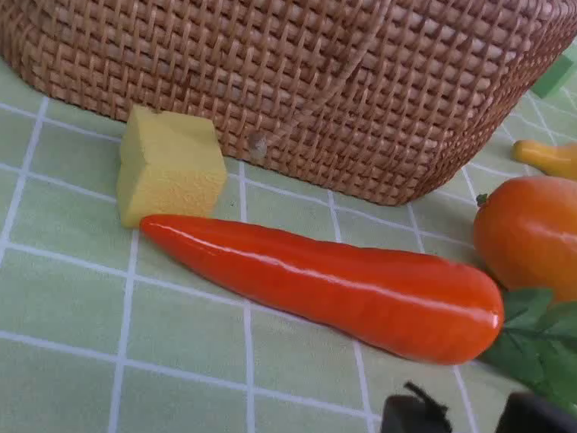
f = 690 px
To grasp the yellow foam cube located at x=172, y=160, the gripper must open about 1.7 inches.
